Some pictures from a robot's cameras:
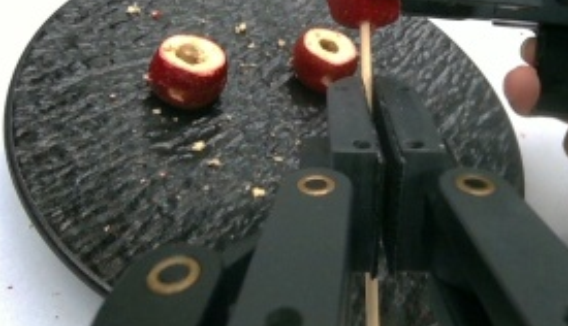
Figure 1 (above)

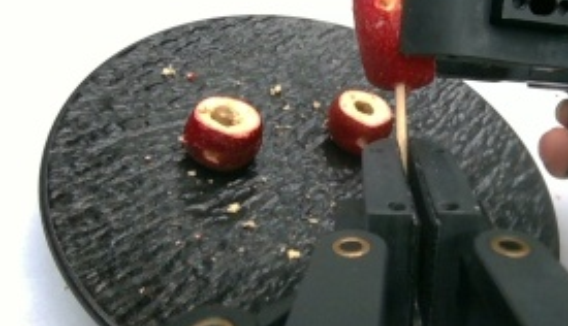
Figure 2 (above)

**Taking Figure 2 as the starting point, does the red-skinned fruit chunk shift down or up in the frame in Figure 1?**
up

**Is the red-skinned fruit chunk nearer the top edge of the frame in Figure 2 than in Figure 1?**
no

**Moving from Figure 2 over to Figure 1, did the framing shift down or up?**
down

